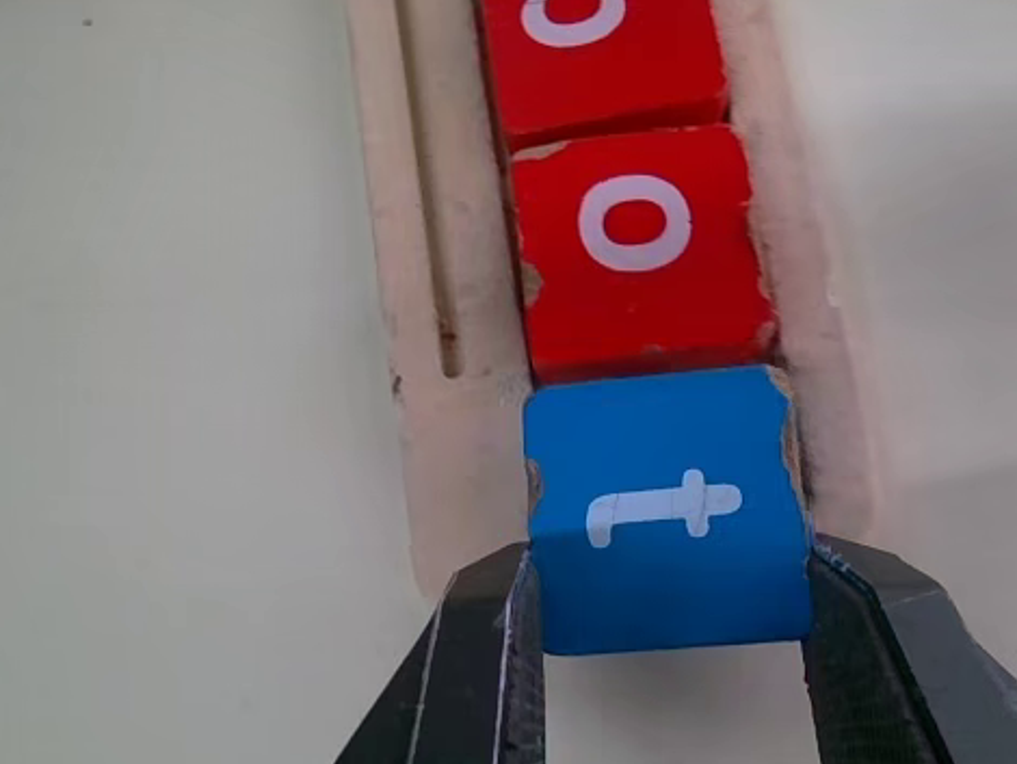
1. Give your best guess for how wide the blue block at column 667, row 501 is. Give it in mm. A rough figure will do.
My estimate is 30 mm.
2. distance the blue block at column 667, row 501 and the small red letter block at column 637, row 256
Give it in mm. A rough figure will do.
Looks like 36 mm.
